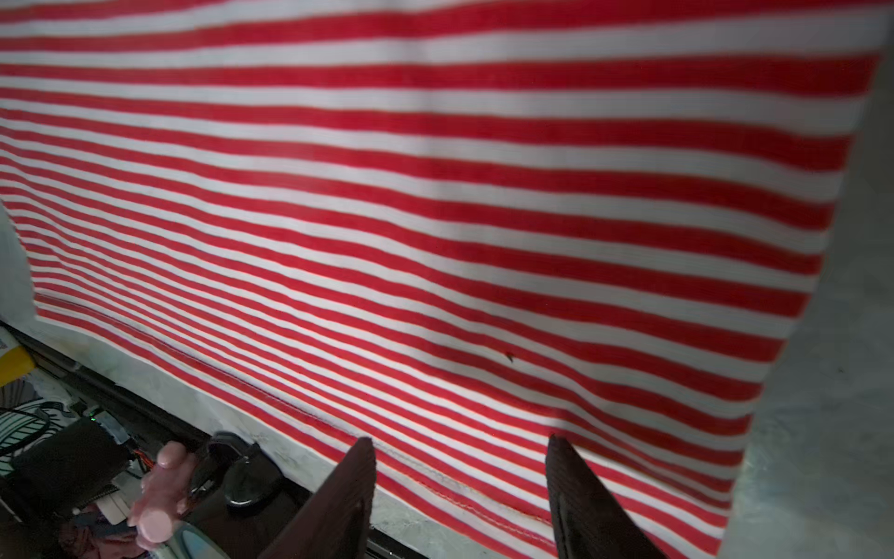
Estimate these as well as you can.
(1) pointing at the striped cloth at x=454, y=229: required horizontal and vertical move
Solution: right: 0.0 cm, up: 5.9 cm
(2) Is the striped cloth at x=454, y=229 still farther away than 3 cm along the line the tool tip is pointing? True or false?
Solution: false
